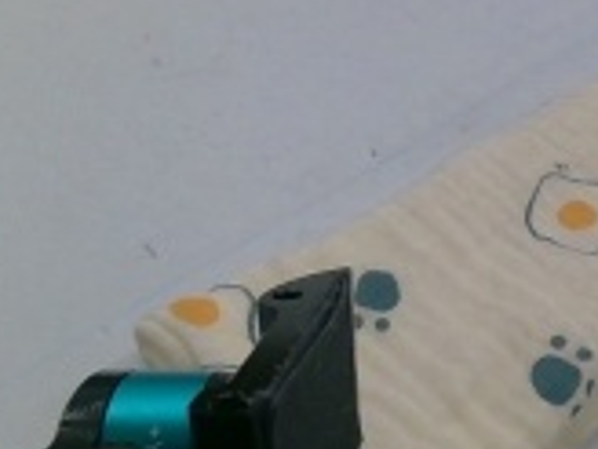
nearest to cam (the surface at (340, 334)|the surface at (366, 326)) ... surface at (340, 334)
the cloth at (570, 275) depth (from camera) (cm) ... 16.5
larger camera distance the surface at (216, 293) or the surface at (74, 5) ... surface at (74, 5)
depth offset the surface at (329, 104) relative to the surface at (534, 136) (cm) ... 4.1
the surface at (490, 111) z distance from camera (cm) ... 23.8
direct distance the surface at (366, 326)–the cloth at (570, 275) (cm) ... 4.6
